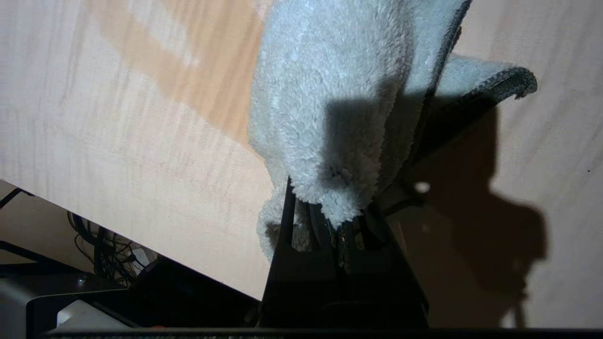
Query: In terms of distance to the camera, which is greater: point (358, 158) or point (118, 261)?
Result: point (118, 261)
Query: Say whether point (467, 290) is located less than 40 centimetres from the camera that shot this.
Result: yes
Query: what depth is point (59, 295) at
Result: 33.1 centimetres
